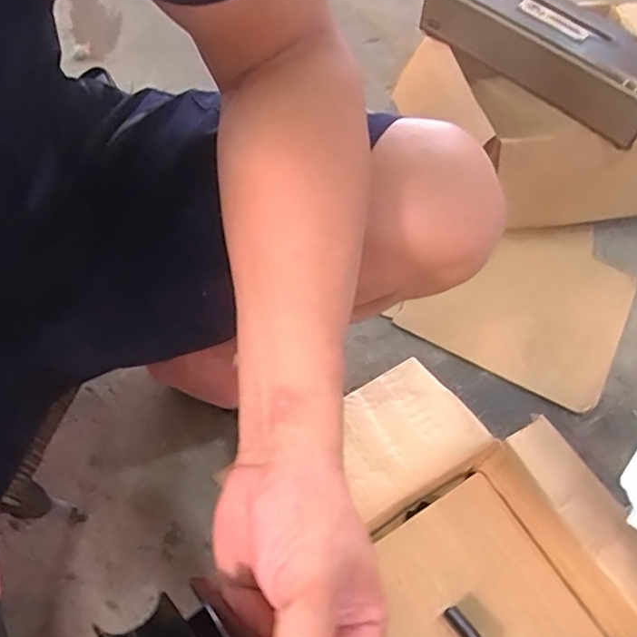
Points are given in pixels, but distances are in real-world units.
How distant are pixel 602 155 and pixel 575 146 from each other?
42 millimetres

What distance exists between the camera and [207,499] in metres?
0.679

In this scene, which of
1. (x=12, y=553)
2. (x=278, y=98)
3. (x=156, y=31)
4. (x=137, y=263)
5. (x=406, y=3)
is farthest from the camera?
(x=406, y=3)

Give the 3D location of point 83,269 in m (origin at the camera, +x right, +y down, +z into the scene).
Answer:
(-0.176, -0.036, 0.435)

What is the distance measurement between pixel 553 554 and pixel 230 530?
1.521 ft

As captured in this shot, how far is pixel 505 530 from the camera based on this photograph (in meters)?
0.624

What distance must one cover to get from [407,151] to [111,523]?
542mm

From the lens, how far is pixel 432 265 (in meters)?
0.386

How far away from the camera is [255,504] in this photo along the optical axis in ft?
0.848

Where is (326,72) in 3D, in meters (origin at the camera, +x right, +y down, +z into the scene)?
(0.005, -0.138, 0.327)

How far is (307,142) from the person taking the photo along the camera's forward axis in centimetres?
31.5

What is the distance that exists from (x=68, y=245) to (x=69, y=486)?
379 mm

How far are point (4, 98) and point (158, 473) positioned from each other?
0.498m

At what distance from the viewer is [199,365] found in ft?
2.074

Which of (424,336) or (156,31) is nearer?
(424,336)

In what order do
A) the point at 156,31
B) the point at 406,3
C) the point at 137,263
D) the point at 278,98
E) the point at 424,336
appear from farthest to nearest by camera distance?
the point at 406,3
the point at 156,31
the point at 424,336
the point at 137,263
the point at 278,98

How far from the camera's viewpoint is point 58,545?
0.651 meters

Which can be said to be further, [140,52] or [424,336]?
[140,52]

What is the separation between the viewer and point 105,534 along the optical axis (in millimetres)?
655

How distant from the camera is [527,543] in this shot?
0.616 m

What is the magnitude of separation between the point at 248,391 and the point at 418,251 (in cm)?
15.4

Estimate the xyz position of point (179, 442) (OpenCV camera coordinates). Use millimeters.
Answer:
(-176, 158, 717)

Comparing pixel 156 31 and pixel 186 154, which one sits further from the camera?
pixel 156 31
